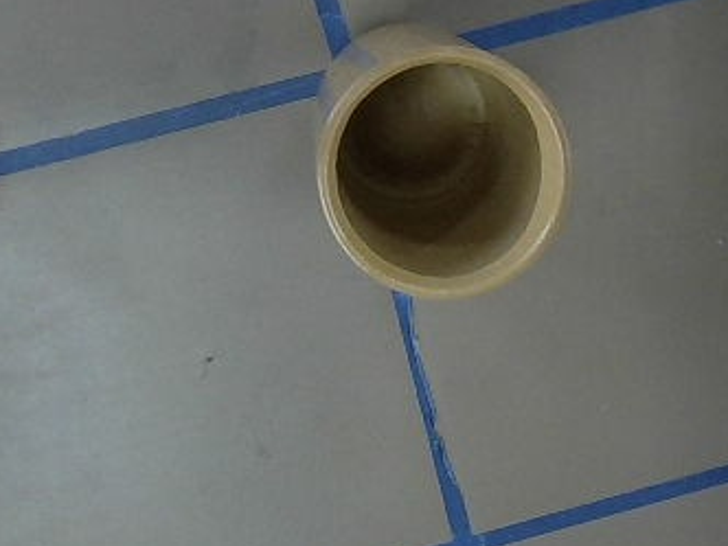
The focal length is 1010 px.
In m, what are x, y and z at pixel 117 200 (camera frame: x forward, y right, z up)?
(0.450, -0.107, 0.032)

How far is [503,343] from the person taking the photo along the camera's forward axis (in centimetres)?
47.8

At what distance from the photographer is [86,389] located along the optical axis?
1.562 ft

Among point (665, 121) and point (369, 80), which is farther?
point (665, 121)

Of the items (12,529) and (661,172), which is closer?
(661,172)

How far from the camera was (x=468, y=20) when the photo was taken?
43.1 centimetres

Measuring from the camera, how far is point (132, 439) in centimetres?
48.5

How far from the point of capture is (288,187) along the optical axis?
45.1 cm

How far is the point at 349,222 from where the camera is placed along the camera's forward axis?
0.343 metres

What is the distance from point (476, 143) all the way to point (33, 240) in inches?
7.78

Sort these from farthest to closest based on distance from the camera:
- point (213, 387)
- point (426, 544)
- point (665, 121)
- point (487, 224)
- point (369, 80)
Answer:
point (426, 544), point (213, 387), point (665, 121), point (487, 224), point (369, 80)

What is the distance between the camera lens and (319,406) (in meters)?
0.484

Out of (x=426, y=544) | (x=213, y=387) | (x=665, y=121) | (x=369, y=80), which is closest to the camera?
(x=369, y=80)

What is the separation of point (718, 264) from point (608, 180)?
69 mm

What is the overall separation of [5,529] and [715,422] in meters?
0.344

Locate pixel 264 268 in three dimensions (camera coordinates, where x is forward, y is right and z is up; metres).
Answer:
(0.462, -0.044, 0.002)

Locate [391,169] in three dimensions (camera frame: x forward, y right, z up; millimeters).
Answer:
(446, 12, 46)

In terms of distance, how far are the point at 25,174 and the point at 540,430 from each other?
0.263 meters

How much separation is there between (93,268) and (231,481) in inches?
4.74

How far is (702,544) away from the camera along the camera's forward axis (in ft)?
1.694

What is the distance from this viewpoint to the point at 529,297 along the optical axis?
1.546 feet

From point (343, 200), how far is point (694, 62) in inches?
7.50
